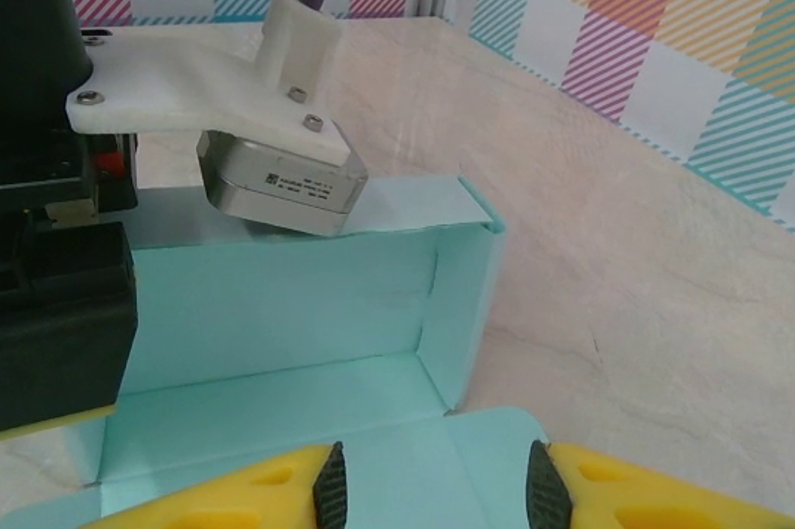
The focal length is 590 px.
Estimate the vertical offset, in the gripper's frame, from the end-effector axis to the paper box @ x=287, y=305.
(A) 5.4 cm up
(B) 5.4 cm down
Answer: B
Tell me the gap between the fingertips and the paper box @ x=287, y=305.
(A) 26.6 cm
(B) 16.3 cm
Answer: B
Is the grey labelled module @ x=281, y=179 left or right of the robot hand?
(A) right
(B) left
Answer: B
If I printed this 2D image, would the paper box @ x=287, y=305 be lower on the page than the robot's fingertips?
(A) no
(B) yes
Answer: A
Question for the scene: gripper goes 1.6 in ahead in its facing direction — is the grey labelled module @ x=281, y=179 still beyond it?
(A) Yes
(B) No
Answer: A
